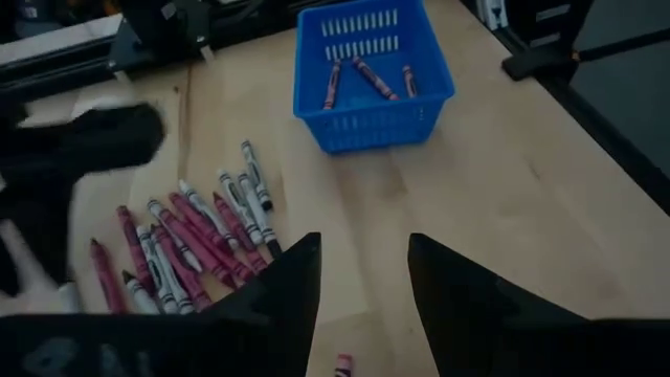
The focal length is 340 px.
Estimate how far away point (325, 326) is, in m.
0.209
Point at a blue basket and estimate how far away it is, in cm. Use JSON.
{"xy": [378, 30], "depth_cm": 33.8}
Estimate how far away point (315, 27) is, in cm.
32.9
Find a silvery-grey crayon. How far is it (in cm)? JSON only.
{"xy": [236, 200], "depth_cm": 26.7}
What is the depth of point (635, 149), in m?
0.243
